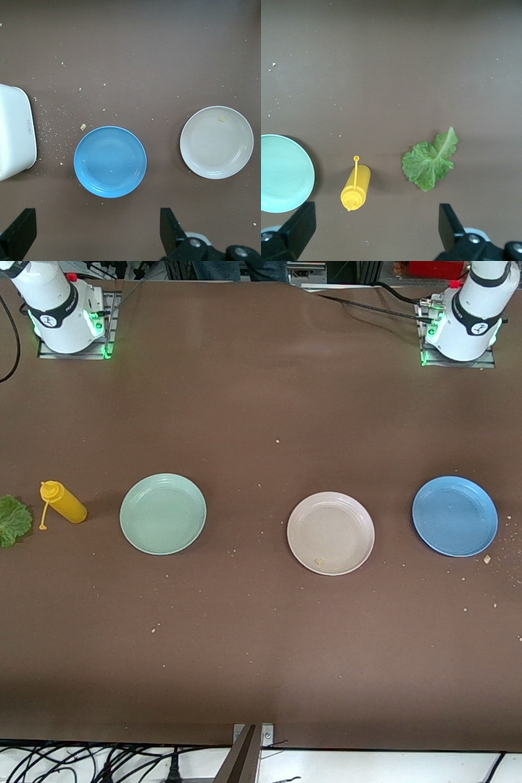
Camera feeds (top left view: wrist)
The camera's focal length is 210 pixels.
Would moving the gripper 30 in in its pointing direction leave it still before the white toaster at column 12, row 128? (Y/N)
N.

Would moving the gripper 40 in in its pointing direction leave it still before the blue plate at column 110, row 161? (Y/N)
N.

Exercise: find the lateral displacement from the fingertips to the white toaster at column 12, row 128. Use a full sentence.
Seen from the wrist camera, the white toaster at column 12, row 128 is offset from the fingertips by 21.0 cm to the left.

